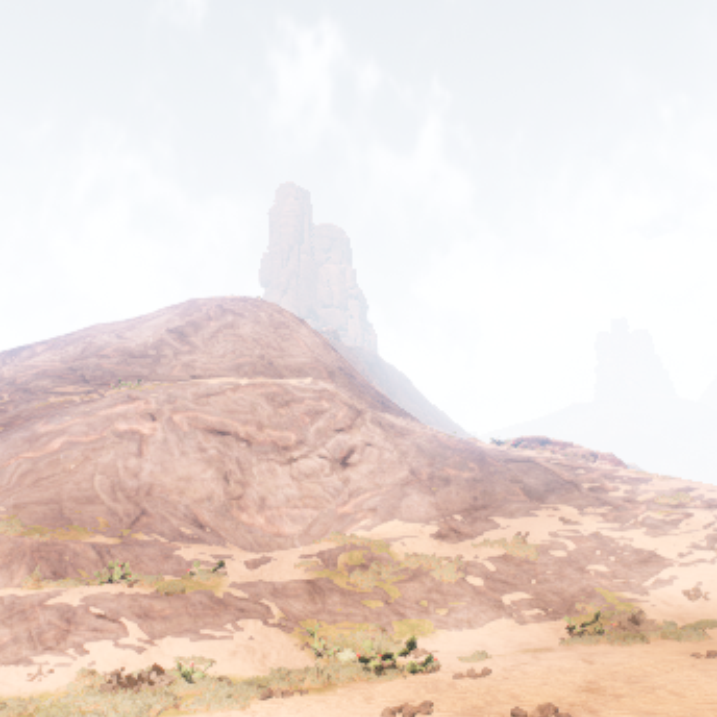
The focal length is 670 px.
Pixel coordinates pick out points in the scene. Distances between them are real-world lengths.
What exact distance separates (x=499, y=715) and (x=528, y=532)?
522 inches

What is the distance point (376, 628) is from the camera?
1450 centimetres

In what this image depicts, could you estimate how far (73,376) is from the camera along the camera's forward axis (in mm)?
36872

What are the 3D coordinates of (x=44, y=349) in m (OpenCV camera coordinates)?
(-20.28, -0.43, 44.00)

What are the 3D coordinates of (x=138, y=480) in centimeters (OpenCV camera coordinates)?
(-713, 406, 2193)

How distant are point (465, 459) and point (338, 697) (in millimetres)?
17340

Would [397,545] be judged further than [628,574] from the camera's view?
Yes

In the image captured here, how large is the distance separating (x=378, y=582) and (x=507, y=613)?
323cm

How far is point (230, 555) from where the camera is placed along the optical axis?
60.4 feet

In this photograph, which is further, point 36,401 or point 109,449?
point 36,401

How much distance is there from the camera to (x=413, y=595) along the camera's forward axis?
53.4 ft

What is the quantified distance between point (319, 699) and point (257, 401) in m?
18.8

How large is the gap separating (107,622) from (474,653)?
24.2 feet

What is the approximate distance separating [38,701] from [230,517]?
11.8 m

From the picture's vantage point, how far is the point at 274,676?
36.5 feet

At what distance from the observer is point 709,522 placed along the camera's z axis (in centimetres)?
2123

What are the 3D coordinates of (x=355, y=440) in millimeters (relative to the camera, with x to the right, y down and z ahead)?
(-101, 3484, 27314)

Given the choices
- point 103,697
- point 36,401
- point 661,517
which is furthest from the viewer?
point 36,401

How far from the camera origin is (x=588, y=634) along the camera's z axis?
13978 millimetres

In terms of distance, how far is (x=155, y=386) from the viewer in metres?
28.5

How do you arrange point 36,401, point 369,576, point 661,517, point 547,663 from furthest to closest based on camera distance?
point 36,401
point 661,517
point 369,576
point 547,663

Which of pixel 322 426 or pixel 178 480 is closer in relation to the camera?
pixel 178 480

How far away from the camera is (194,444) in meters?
24.5
